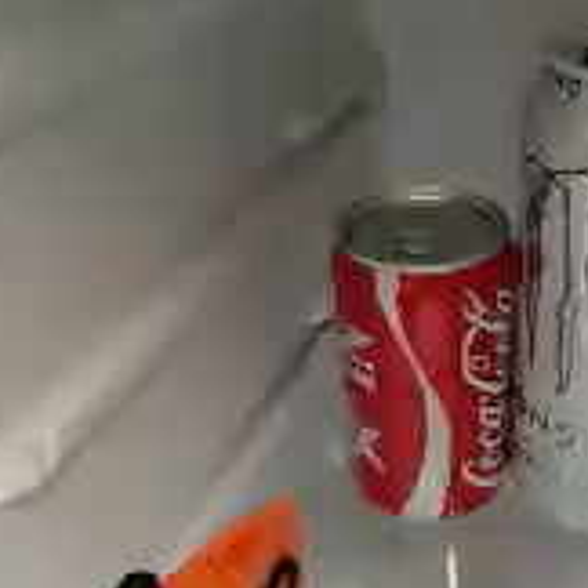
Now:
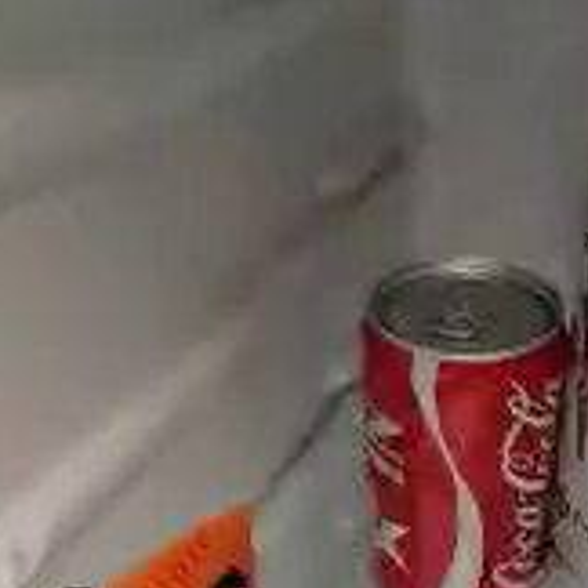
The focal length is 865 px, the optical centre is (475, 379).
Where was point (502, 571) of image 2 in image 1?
[470, 468]
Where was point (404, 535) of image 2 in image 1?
[380, 438]
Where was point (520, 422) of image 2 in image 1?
[476, 328]
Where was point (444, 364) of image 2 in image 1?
[404, 277]
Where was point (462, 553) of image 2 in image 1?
[433, 451]
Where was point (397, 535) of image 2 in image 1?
[373, 438]
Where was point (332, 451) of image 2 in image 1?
[315, 378]
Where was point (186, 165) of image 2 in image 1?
[164, 109]
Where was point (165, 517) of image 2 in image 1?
[164, 430]
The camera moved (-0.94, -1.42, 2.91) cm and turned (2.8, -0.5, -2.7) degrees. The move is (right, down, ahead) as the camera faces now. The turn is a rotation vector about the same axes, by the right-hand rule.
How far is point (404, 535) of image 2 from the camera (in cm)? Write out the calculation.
Same point in image 1: (380, 438)
Lens distortion: small
Corrected for the turn = (380, 438) rotated by (-2.8, 0.5, 2.7) degrees = (384, 476)
Shift in y = 476 - 535 = -59 px
Pixels from centre = 476 - 379 = 97 px
Depth = (focal length · move down - pixels from centre · move ahead) / shift = (865 · (-1.42) - 97 · 2.91) / (-59) = (-1228.3 - 282.27) / (-59) = -1510.57 / (-59) = 25.6 cm
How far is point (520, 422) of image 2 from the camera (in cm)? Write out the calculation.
Same point in image 1: (476, 328)
Lens distortion: small
Corrected for the turn = (476, 328) rotated by (-2.8, 0.5, 2.7) degrees = (485, 371)
Shift in y = 371 - 422 = -51 px
Pixels from centre = 371 - 379 = -8 px
Depth = (focal length · move down - pixels from centre · move ahead) / shift = (865 · (-1.42) - (-8) · 2.91) / (-51) = (-1228.3 - (-23.28)) / (-51) = -1205.02 / (-51) = 23.6 cm
